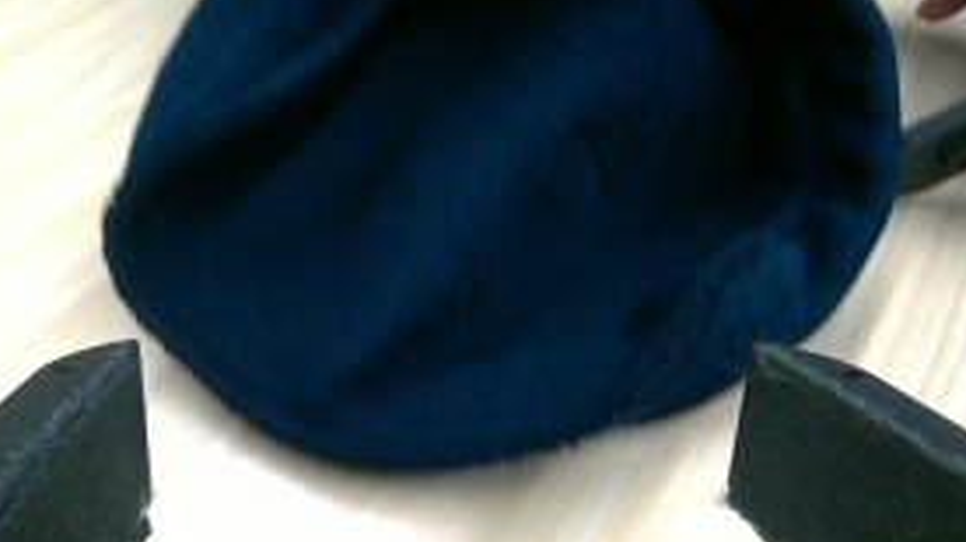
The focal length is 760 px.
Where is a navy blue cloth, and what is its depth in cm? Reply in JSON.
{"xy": [512, 180], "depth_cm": 18.9}
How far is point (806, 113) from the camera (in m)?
0.193
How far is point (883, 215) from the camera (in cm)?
19.2
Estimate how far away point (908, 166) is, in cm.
23.5
